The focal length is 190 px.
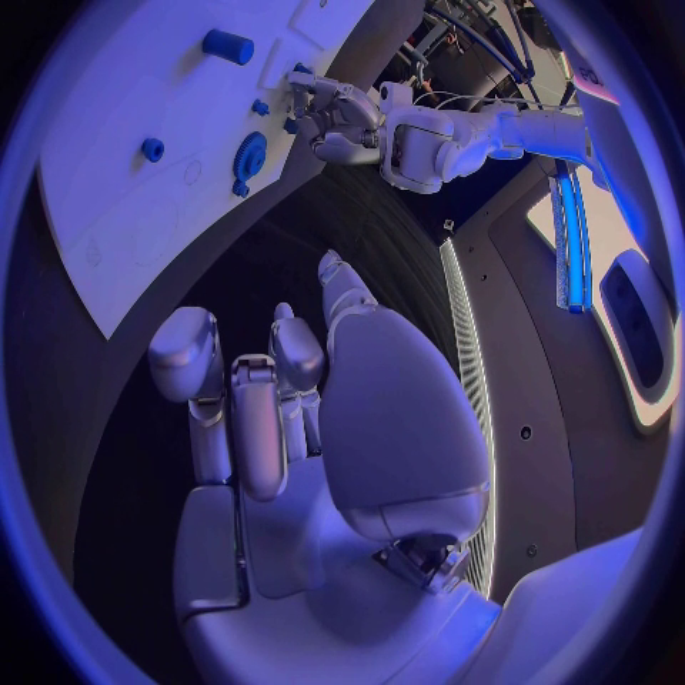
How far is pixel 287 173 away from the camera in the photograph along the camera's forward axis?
394mm

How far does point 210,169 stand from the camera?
0.524 ft

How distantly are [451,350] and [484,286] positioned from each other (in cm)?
83.4

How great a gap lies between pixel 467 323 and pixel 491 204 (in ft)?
5.61

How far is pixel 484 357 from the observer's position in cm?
141.2

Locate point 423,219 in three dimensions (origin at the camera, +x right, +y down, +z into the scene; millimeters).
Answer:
(1402, -1610, 2733)

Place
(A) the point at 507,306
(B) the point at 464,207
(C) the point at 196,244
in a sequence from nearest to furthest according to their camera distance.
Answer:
(C) the point at 196,244 → (A) the point at 507,306 → (B) the point at 464,207

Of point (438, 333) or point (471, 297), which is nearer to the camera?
point (438, 333)

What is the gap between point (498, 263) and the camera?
1.62 m

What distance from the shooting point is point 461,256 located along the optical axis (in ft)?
7.46

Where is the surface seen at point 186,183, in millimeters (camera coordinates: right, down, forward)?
(-157, -132, 138)

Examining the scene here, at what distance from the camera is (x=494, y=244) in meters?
1.75

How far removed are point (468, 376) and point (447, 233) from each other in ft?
7.28

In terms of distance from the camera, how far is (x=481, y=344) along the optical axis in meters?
1.50

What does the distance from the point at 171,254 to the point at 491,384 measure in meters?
1.84

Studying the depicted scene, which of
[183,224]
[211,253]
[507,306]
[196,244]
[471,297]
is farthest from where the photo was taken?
[471,297]

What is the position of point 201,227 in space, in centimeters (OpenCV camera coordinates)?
(-18.7, -12.7, 21.0)

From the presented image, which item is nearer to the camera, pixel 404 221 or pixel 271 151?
pixel 271 151

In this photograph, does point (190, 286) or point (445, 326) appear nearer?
point (190, 286)

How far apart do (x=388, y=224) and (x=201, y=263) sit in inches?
68.80

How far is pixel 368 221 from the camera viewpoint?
1.38 meters

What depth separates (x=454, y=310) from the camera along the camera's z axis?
6.465ft

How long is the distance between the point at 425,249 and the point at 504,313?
1.22 metres
